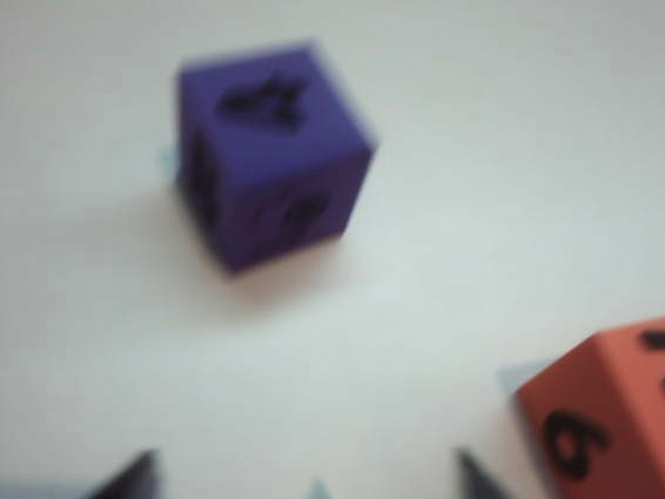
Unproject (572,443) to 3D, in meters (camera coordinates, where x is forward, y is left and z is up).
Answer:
(0.169, -0.078, -0.063)

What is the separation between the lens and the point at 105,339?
180 millimetres

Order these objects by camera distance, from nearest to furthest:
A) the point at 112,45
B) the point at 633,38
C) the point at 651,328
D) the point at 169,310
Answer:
the point at 651,328, the point at 169,310, the point at 112,45, the point at 633,38

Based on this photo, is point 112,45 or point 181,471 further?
point 112,45

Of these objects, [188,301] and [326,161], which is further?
[188,301]

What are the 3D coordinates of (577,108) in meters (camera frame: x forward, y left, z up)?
(0.299, -0.139, 0.080)

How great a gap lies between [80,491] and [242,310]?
0.072m

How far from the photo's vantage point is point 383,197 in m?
0.235

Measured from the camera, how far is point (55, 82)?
0.234 meters

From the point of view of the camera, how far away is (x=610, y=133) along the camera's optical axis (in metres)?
0.293

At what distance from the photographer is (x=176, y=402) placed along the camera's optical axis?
17.3cm

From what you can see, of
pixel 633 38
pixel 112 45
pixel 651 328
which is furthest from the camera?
pixel 633 38

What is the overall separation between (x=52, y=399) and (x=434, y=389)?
4.90 inches

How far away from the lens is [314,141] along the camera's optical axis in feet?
0.568

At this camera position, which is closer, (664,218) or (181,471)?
(181,471)

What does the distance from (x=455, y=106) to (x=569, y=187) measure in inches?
2.81

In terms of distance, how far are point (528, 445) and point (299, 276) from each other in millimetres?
103

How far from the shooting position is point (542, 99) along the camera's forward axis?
0.297 m

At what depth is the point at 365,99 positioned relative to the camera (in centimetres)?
26.8

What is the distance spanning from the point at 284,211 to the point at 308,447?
3.06 inches

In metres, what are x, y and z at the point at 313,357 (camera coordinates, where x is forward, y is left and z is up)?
(0.189, 0.007, -0.038)

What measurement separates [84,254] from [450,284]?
0.139 m

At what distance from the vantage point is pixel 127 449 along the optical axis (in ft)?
0.538
